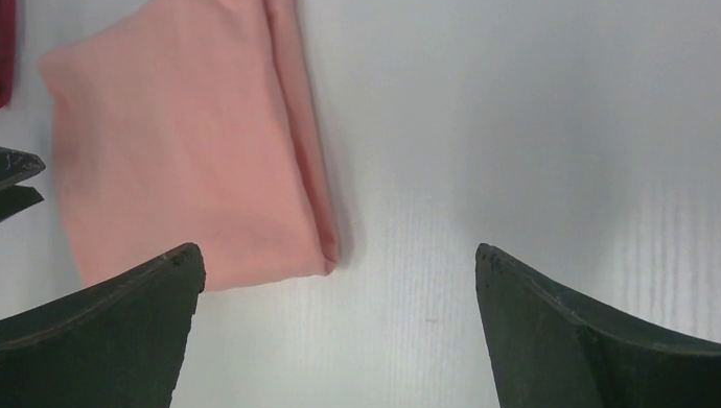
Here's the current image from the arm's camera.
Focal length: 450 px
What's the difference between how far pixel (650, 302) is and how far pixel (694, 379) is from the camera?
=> The front-to-back separation from pixel (694, 379) back to pixel (650, 302) is 158 millimeters.
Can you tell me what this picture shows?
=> A folded salmon-pink piece of fabric lies on a pale surface, with dark gripper fingers reaching in from the edges and a bit of something dark red in the top left corner.
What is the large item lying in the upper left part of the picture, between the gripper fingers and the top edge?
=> A folded pink cloth or garment
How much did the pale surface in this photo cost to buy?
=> Can't tell from the photo.
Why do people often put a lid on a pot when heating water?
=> A lid keeps the heat in, so the water boils sooner.
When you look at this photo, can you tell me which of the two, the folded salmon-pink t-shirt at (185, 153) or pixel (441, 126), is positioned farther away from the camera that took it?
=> In this photo, of the folded salmon-pink t-shirt at (185, 153) and pixel (441, 126), the more distant one is the folded salmon-pink t-shirt at (185, 153).
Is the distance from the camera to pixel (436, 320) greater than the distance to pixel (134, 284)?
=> Yes
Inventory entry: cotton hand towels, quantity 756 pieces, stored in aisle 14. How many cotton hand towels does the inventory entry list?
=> The entry lists 756 pieces.
